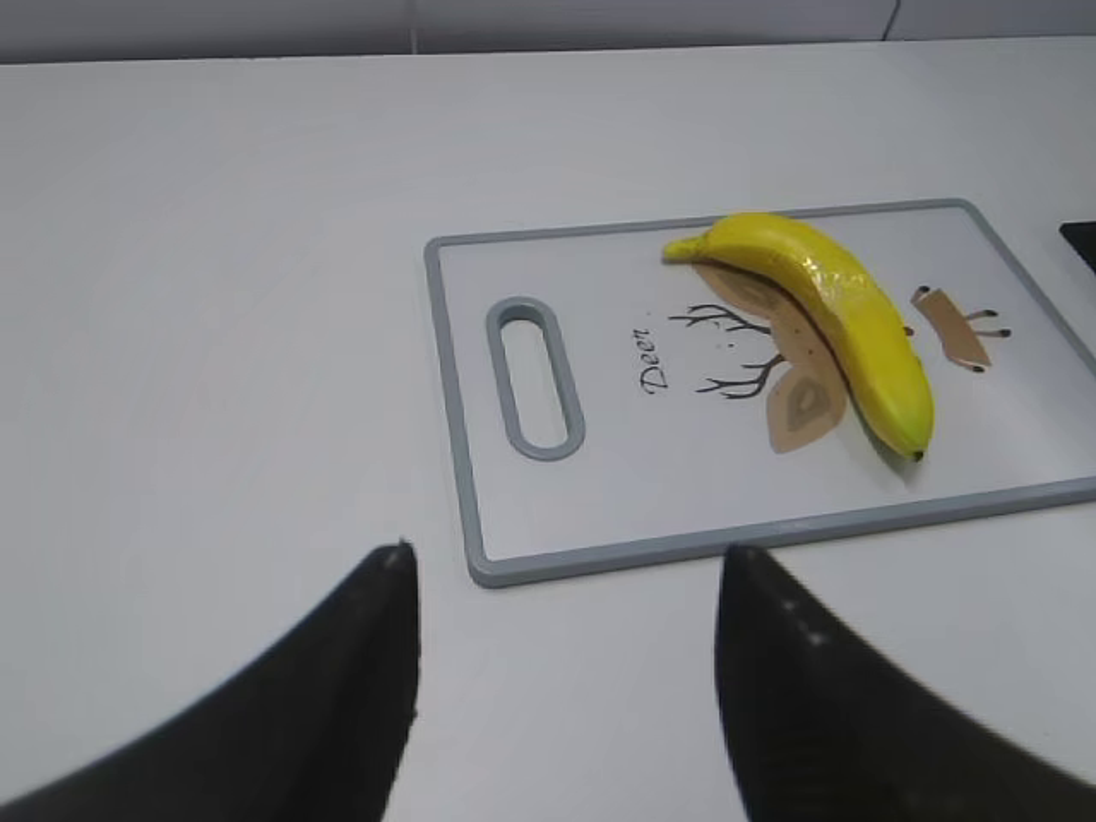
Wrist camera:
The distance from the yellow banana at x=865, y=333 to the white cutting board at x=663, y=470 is 13.0 centimetres.
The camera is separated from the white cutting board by 41.5 centimetres.
